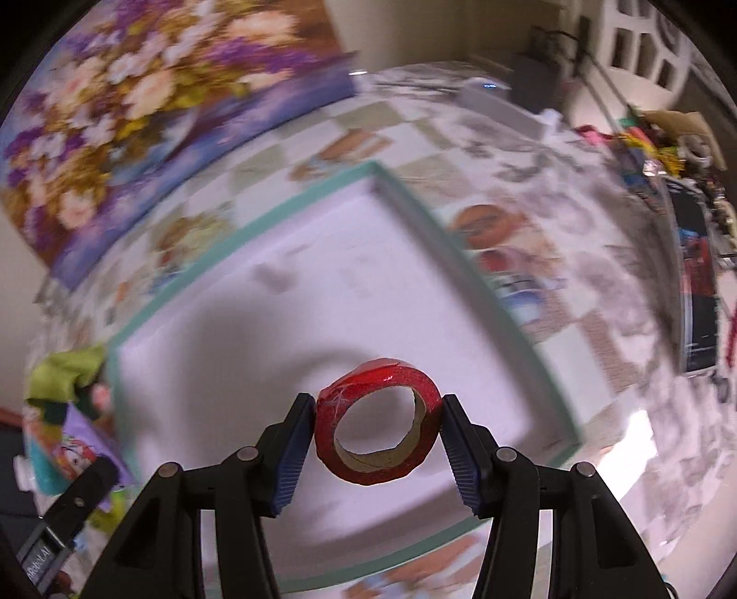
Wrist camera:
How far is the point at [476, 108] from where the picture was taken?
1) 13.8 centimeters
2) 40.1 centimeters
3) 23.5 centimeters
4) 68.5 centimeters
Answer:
3
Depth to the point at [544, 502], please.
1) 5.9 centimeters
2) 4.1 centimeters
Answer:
1
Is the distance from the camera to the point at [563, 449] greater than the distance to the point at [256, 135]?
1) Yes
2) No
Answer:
2
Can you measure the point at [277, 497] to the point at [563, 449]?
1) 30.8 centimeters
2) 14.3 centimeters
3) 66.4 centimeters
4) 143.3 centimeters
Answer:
2
